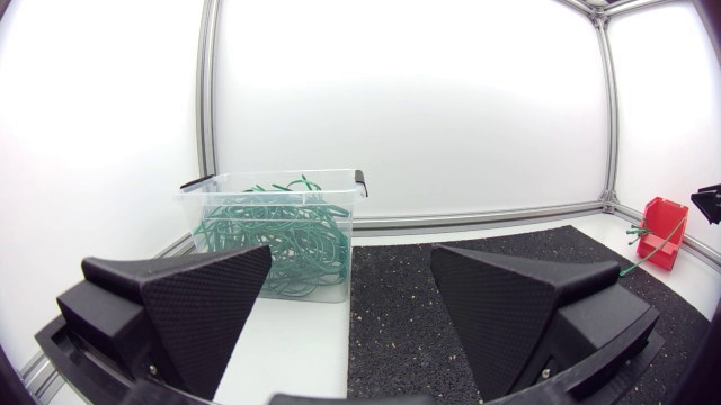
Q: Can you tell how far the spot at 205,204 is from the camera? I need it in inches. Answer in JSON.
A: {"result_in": 12.3}
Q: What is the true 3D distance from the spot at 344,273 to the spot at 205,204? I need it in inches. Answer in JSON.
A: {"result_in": 8.5}
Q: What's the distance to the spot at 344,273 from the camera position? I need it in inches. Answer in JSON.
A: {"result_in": 13.4}
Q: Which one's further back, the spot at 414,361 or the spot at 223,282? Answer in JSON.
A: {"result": "spot at 414,361"}
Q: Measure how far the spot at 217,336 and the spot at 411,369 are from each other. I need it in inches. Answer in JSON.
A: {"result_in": 9.0}
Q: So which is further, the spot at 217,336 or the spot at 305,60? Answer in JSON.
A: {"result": "spot at 305,60"}
